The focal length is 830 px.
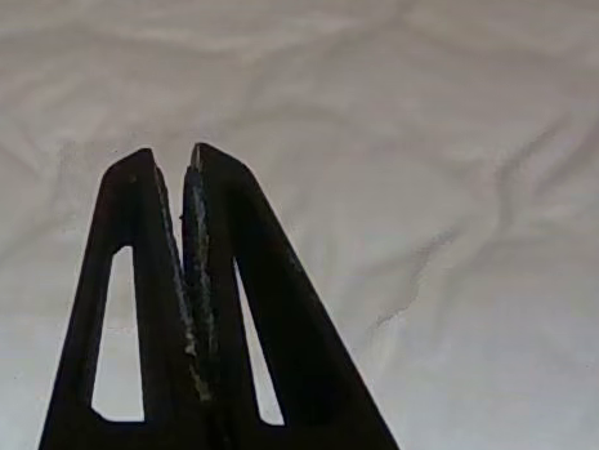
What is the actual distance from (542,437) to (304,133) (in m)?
0.26

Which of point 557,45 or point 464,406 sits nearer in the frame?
point 464,406

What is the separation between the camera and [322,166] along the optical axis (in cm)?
59.3

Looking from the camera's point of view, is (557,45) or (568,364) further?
(557,45)

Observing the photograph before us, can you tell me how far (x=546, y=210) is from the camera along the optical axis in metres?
0.59

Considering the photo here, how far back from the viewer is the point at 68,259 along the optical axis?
47.9 cm

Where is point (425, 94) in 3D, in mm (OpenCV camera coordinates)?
(95, -102, 686)

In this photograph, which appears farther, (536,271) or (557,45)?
(557,45)

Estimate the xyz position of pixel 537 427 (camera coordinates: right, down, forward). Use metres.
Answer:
(0.118, 0.103, 0.464)

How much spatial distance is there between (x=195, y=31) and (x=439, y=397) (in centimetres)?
39.1

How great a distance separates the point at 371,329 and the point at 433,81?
0.28 metres

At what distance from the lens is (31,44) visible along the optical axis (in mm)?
659

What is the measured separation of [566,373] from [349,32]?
1.211ft

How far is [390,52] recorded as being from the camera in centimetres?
73.2

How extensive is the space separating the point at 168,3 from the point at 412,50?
0.713 feet

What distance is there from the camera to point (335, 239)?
0.54 m

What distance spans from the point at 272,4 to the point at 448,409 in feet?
1.44

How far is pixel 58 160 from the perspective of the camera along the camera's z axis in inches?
21.79

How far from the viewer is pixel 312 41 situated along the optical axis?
727mm

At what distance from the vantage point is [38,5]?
0.71 meters

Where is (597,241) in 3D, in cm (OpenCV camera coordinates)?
(18.2, 1.0, 57.7)
